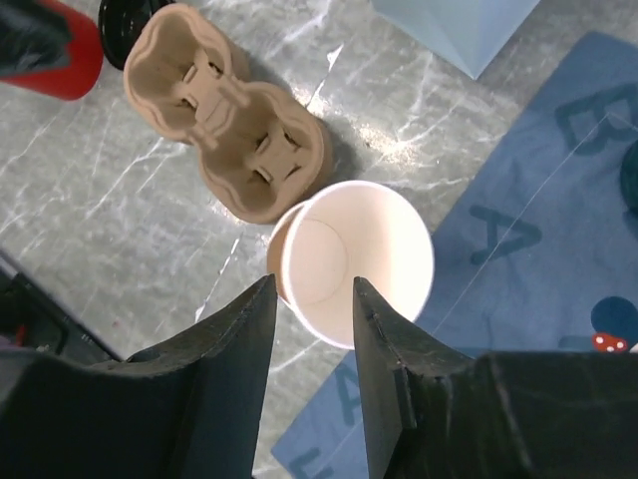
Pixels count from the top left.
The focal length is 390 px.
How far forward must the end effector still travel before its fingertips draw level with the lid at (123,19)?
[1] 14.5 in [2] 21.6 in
1
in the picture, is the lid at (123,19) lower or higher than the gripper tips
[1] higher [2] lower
1
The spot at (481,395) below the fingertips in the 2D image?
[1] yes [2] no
1
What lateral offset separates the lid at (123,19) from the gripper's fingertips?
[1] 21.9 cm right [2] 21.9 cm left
2
